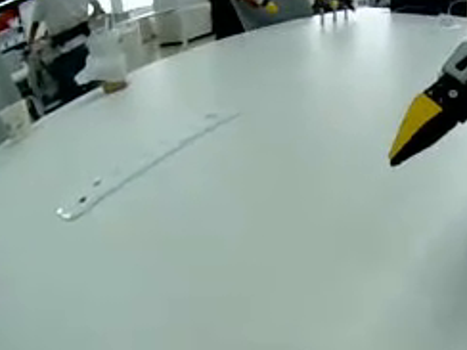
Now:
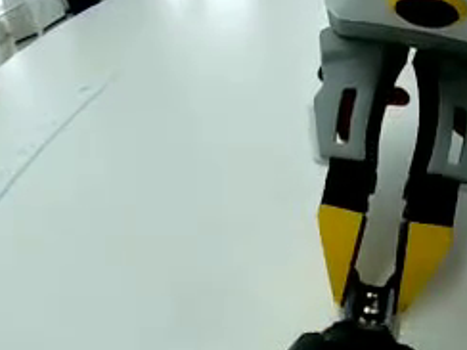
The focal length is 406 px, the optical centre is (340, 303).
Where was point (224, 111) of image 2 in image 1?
[330, 167]
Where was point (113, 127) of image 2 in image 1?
[231, 156]
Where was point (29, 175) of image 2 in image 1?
[147, 176]
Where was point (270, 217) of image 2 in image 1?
[342, 269]
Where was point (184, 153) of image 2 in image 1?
[285, 196]
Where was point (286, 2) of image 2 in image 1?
[412, 73]
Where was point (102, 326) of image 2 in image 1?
[175, 319]
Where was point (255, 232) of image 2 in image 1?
[325, 278]
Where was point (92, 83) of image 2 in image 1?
[222, 110]
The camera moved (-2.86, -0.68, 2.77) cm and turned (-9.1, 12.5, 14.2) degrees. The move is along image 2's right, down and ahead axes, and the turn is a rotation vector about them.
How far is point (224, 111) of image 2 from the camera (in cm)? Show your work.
Match in image 1: (330, 167)
Lens distortion: too large to triangulate
Depth by eye ≈ 33.3 cm
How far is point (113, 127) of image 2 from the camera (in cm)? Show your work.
Match in image 1: (231, 156)
Lens distortion: too large to triangulate
Depth by eye ≈ 33.8 cm
